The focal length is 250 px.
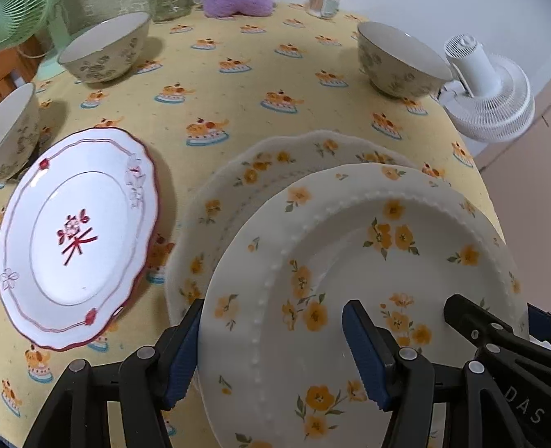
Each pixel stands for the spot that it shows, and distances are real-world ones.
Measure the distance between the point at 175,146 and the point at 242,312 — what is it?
0.163 m

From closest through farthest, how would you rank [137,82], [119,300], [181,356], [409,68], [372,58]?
[181,356]
[119,300]
[409,68]
[372,58]
[137,82]

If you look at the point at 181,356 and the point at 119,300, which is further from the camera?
the point at 119,300

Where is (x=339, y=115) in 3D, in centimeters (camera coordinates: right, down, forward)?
(6.5, -11.1, 23.6)

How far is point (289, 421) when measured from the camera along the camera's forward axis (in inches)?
3.38

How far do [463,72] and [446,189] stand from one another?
1.681 ft

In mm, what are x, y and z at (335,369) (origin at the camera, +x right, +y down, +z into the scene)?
(31, 76, 114)

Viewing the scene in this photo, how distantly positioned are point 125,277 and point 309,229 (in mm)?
109

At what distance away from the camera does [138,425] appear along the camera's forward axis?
0.042 m

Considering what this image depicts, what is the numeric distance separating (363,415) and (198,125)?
25.2 centimetres

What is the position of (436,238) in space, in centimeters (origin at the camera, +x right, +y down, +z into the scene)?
(10.1, 0.8, 13.5)

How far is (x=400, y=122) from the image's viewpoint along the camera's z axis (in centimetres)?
24.9

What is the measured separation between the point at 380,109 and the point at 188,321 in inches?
11.10

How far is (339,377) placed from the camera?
111mm

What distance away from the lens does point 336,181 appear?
131mm

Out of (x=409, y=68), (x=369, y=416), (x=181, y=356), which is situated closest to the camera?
(x=181, y=356)

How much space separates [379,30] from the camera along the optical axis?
0.233 metres

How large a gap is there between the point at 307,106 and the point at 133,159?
0.564 feet

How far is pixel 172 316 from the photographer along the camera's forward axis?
117 millimetres

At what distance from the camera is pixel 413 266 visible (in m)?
0.137

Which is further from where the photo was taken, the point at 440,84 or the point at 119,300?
the point at 440,84

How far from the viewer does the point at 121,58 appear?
197mm

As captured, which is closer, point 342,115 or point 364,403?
point 364,403
